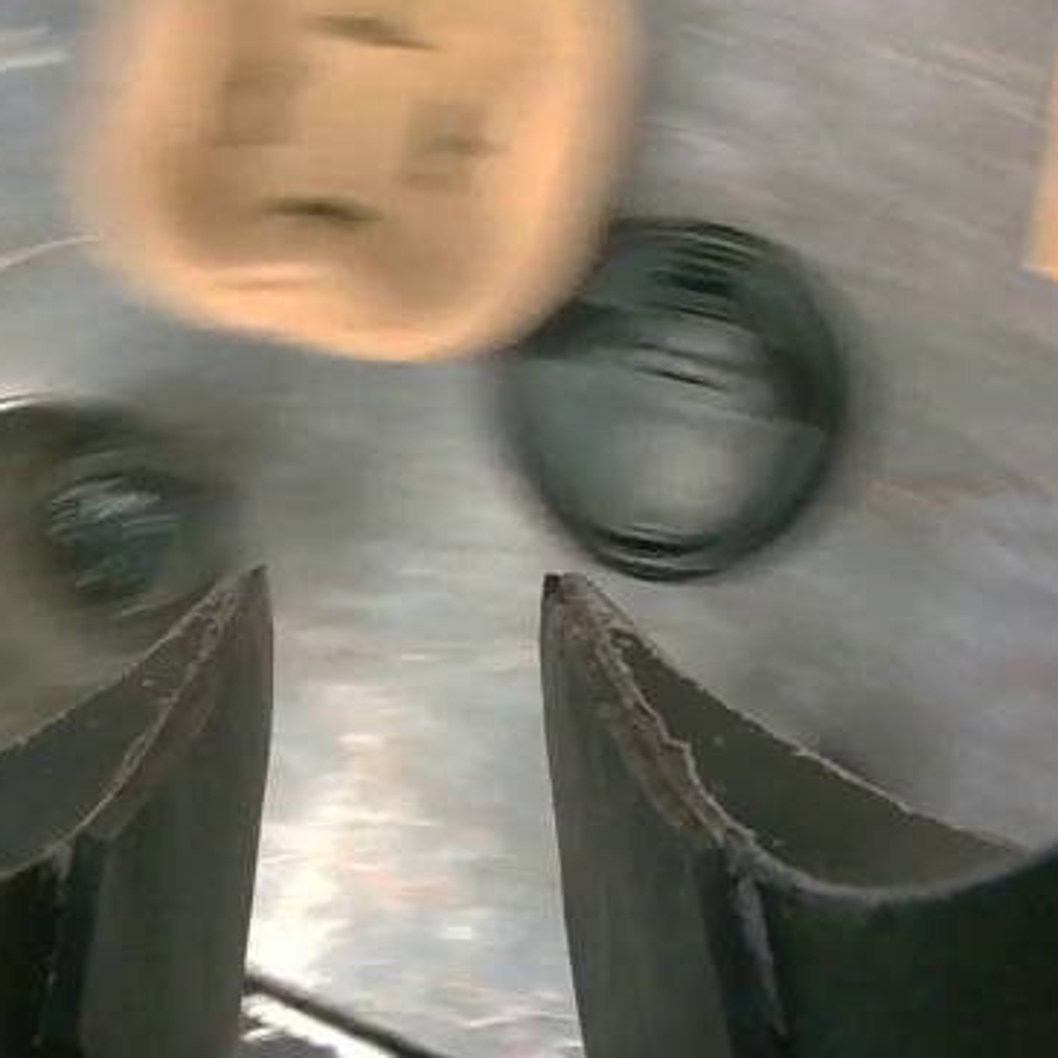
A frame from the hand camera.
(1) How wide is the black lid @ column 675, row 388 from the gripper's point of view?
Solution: 8.1 centimetres
